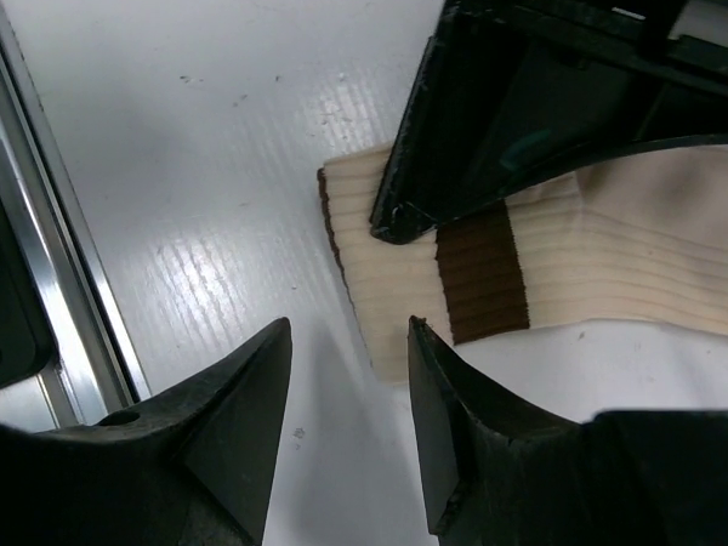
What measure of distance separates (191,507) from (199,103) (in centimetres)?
16.0

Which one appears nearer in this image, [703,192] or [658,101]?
[658,101]

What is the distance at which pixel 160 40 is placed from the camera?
188 millimetres

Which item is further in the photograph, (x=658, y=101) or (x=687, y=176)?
(x=687, y=176)

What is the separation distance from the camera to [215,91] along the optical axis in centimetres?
18.8

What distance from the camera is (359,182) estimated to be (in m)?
0.177

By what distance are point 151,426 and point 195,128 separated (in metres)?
0.144

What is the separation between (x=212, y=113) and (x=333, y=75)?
0.165 feet

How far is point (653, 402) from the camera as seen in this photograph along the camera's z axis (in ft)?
0.631

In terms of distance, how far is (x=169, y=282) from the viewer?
18.1cm

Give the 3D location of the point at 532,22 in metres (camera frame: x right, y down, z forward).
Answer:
(0.041, -0.062, 0.116)

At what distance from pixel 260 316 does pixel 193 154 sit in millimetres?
68

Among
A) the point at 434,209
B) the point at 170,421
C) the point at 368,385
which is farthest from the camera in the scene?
the point at 368,385

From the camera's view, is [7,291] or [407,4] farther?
[407,4]

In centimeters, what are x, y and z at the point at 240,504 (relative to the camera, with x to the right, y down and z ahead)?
(-2.5, 4.6, 9.5)

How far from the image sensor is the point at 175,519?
6.6cm

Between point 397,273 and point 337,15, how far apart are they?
109 mm

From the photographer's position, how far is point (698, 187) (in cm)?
19.5

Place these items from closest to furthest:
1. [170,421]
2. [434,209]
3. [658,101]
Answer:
[170,421] < [658,101] < [434,209]

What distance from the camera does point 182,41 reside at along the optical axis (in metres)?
0.189

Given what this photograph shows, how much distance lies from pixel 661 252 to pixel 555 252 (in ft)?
0.152

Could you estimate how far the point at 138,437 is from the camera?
6.1 centimetres

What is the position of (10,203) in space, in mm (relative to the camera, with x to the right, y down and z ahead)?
(-132, -26, 177)
